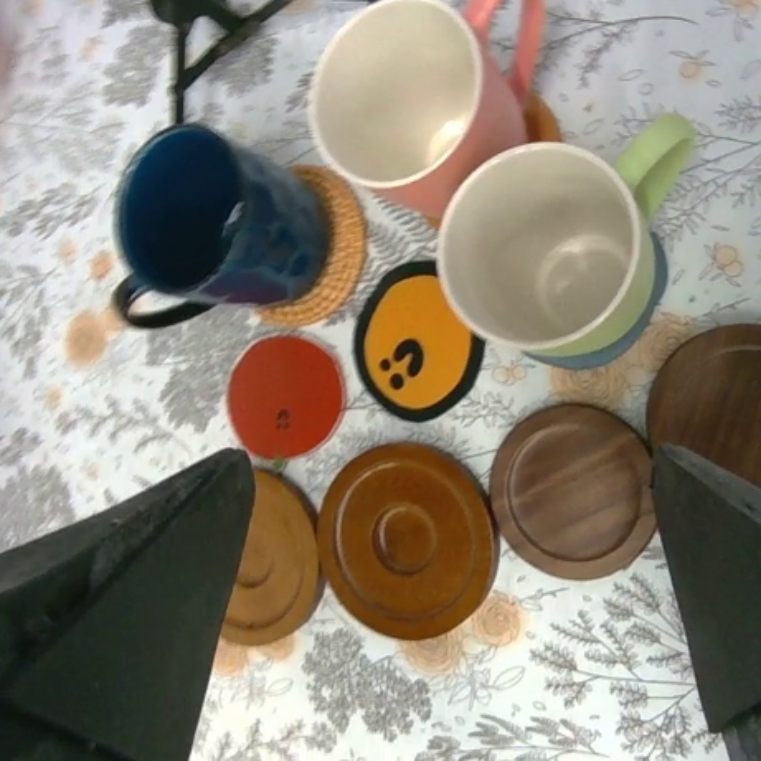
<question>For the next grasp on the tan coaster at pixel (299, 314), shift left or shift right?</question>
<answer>left</answer>
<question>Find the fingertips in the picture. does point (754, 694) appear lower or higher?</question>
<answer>lower</answer>
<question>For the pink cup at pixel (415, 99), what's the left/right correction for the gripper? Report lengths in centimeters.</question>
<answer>left: 1.9cm</answer>
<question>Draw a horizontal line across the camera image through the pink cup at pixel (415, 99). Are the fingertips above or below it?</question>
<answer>below</answer>
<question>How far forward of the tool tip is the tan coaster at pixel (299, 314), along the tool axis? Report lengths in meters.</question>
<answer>approx. 0.226m</answer>
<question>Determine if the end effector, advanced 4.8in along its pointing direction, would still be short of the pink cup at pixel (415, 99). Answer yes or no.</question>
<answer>yes</answer>
